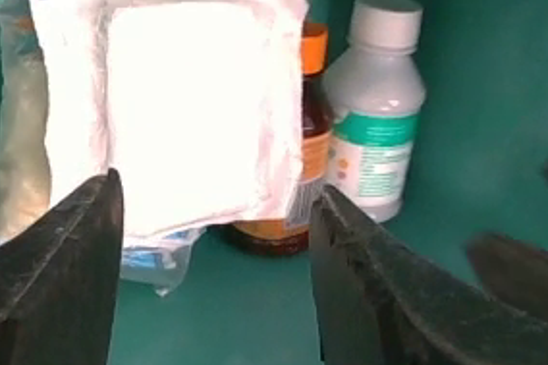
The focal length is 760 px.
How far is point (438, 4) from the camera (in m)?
0.345
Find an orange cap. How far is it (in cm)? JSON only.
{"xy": [315, 37], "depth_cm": 31.0}
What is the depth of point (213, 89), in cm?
27.4
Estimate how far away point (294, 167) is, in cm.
30.5
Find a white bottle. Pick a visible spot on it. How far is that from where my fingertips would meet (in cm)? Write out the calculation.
Where the fingertips would meet: pixel (212, 202), depth: about 14.9 cm
White bottle: pixel (375, 85), depth: about 32.7 cm
Ahead = object depth - fingertip depth = 32.7 - 14.9 = 17.8 cm
Right of the fingertips: about 6.8 cm
Down from the fingertips: about -2.7 cm
Total distance = sqrt(ahead^2 + right^2 + down^2) = sqrt(17.8^2 + 6.8^2 + (-2.7)^2) = 19.2 cm
